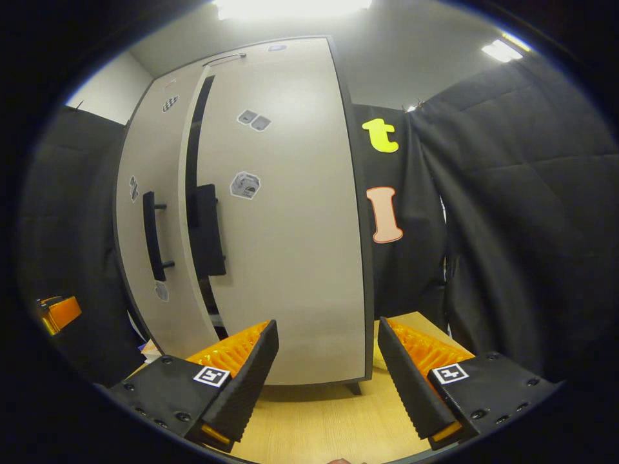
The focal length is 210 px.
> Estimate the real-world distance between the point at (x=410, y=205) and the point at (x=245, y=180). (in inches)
37.7 inches
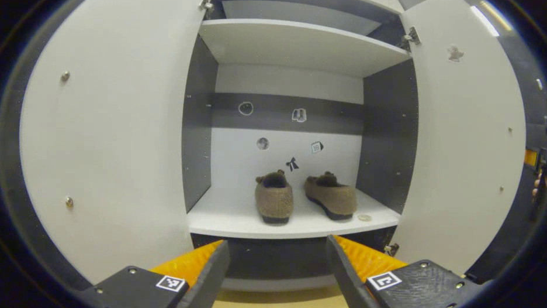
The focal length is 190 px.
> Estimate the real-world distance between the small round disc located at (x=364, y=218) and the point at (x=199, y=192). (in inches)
16.7 inches
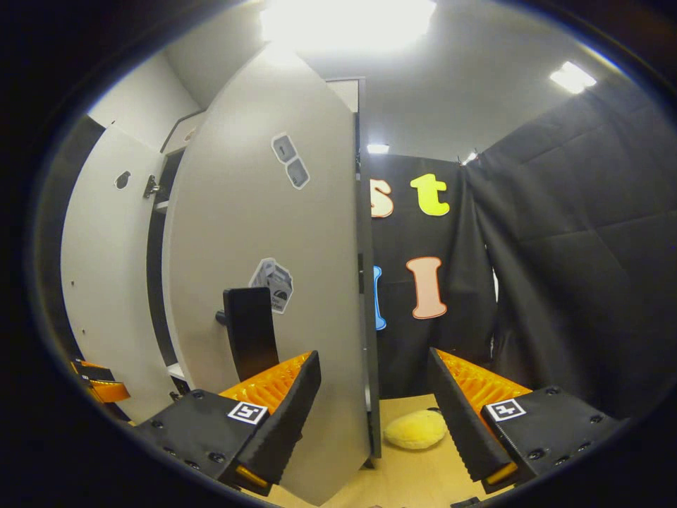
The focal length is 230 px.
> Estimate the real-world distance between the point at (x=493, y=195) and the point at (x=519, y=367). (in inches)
35.4 inches
